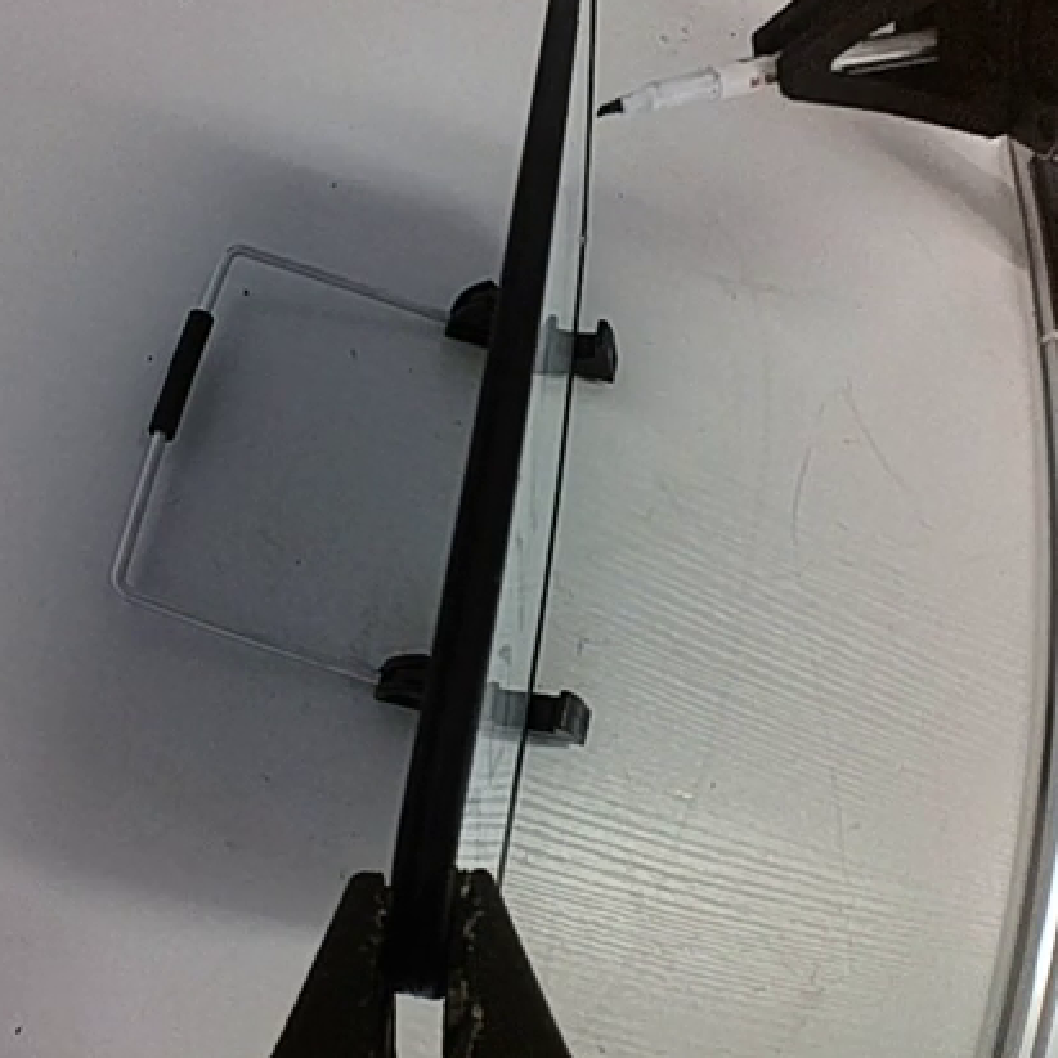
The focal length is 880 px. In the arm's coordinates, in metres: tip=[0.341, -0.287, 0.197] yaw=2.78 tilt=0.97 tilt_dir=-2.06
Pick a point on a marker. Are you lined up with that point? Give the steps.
Marker: pixel (727, 83)
Where the gripper would land if lowered straight down: (325, 905)
Gap right in the image ≈ 0.088 m
Gap up in the image ≈ 0.199 m
Image right, in the arm's axes = (cos(yaw), sin(yaw)) = (cos(2.78), sin(2.78)) = (-0.935, 0.354)
Image up, in the arm's axes = (-sin(yaw), cos(yaw)) = (-0.354, -0.935)
Move = gap right * image right + gap up * image up = 0.088 * (-0.935, 0.354) + 0.199 * (-0.354, -0.935) = (-0.153, -0.155) m
Goal = tip + move = (0.341, -0.287) + (-0.153, -0.155) = (0.188, -0.442) m
Distance to move = sqrt((-0.153)^2 + (-0.155)^2) = 0.218 m
Lined up (within 0.02 m)? 0.218 >= 0.02, so no
